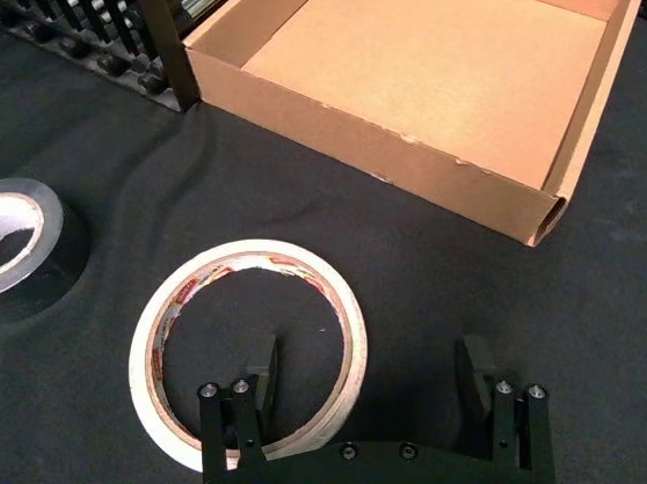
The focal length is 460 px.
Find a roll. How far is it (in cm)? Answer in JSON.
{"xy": [21, 281], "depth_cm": 17.5}
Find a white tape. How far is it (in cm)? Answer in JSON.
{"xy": [278, 257], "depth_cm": 20.3}
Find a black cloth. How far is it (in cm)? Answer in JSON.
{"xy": [603, 315], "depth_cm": 19.5}
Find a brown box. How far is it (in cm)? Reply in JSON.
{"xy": [444, 60], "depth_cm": 28.2}
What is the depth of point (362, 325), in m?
0.186
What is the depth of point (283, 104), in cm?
22.7
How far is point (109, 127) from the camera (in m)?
0.252
